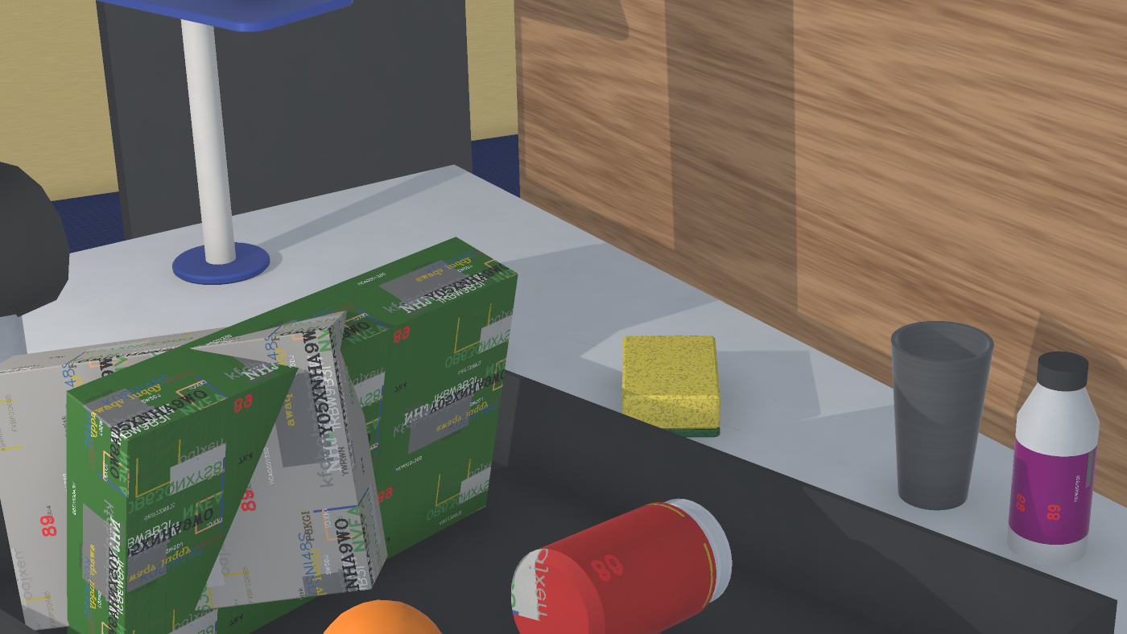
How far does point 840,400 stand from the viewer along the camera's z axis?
1420 millimetres

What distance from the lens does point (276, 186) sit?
2944 mm

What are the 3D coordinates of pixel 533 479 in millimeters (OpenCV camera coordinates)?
(-21, 111, 1311)

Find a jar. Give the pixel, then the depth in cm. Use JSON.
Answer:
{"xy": [625, 574], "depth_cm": 102.4}

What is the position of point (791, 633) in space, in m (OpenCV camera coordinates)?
(0.135, 0.187, 1.130)

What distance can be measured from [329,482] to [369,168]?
1987 mm

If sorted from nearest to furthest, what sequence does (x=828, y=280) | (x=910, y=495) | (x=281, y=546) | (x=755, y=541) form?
(x=281, y=546) < (x=755, y=541) < (x=910, y=495) < (x=828, y=280)

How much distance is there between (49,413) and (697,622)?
396 millimetres

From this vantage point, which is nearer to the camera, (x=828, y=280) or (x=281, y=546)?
(x=281, y=546)

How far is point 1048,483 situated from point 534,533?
0.326 metres

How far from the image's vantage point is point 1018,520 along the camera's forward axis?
1202 millimetres

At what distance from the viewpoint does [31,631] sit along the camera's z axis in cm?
101.8

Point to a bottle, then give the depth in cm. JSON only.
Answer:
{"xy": [1054, 464], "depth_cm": 117.2}

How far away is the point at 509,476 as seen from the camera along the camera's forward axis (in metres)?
1.316

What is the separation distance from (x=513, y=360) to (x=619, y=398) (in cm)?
10.8

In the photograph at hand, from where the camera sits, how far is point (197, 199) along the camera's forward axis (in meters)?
2.876

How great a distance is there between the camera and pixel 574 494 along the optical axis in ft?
4.232

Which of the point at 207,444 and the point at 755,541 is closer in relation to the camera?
the point at 207,444

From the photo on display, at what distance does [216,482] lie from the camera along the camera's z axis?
1.056 meters
